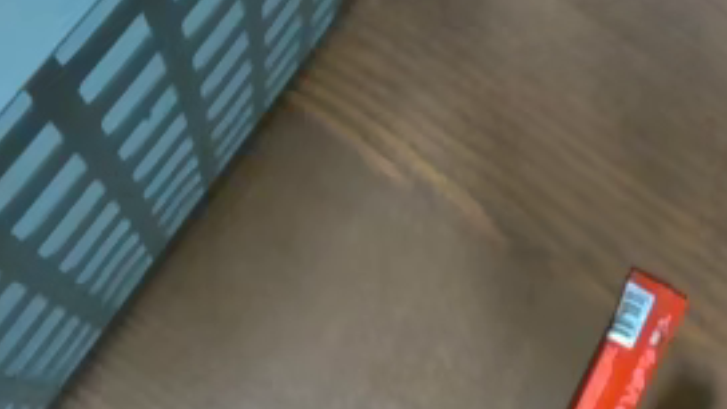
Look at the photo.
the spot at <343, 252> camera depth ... 44.2 cm
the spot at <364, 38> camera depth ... 47.8 cm
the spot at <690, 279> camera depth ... 43.6 cm
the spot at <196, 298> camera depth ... 43.6 cm
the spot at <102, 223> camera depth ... 31.3 cm
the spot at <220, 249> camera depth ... 44.2 cm
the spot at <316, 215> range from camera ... 44.8 cm
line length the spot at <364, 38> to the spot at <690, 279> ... 21.6 cm
